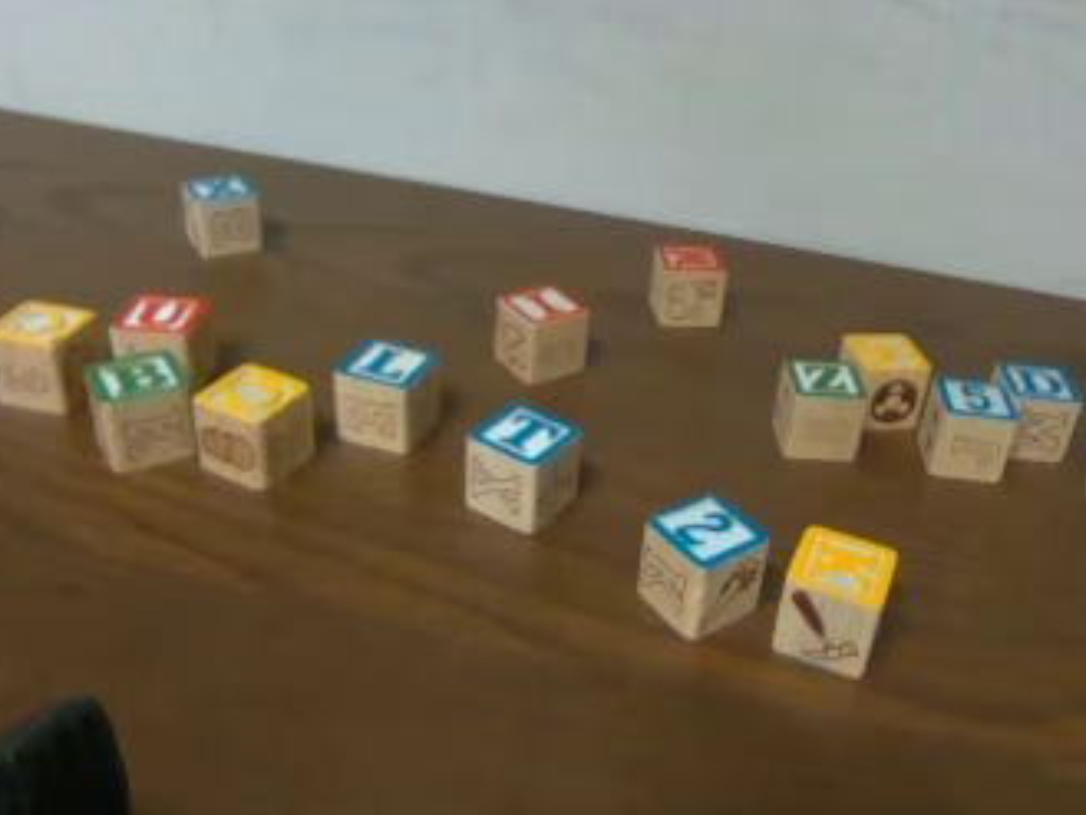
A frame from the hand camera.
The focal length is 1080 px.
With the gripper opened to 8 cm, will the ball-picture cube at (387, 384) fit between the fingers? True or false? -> True
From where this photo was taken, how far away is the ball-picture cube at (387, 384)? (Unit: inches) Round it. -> I'd estimate 15 in.
